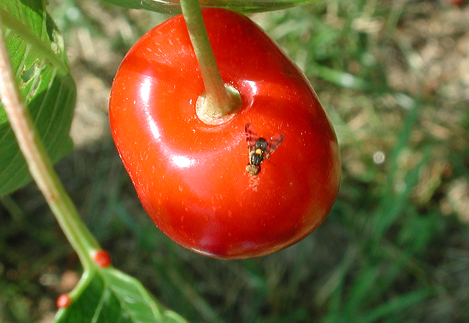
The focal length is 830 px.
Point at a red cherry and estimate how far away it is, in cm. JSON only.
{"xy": [220, 155], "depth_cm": 7.7}
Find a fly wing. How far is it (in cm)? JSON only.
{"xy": [250, 136], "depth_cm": 7.7}
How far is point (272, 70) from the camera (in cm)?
8.1
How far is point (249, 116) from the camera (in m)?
0.079
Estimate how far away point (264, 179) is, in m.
0.076
